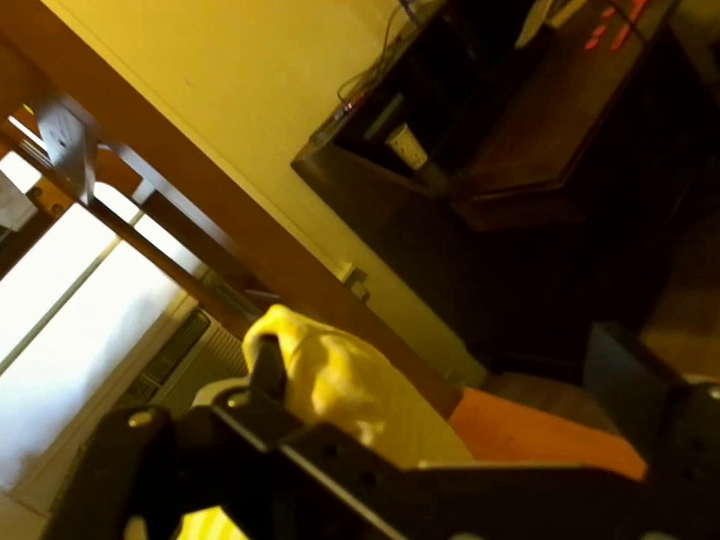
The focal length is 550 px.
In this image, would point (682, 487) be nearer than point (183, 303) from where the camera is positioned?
Yes

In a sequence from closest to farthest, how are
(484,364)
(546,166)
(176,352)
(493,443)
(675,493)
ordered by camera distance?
(675,493) → (493,443) → (546,166) → (176,352) → (484,364)

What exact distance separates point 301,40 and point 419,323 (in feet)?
2.924

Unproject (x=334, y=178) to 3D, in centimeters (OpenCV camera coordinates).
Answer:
(-6.8, -24.4, 146.0)

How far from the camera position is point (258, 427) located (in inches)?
4.06

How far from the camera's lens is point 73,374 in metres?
1.303

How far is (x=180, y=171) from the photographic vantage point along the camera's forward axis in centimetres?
45.6

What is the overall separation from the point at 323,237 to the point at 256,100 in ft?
1.350

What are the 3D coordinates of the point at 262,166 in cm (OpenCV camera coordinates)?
(-26.4, -27.9, 148.2)

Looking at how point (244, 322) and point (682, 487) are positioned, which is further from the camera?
point (244, 322)

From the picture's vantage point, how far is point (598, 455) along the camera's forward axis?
1.474ft

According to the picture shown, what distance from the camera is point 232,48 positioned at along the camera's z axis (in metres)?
1.428

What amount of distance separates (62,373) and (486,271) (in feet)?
3.597

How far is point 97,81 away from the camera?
43.0 centimetres

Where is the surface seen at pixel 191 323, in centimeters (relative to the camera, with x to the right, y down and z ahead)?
(-43.4, 13.8, 139.9)

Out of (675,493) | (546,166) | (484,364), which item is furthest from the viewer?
(484,364)

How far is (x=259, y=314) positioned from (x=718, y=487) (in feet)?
4.271

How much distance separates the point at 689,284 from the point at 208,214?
156.9 centimetres

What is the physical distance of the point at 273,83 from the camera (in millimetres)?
1474

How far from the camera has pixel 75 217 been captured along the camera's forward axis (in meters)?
1.285

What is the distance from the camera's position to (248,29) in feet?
4.728

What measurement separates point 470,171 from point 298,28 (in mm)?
631
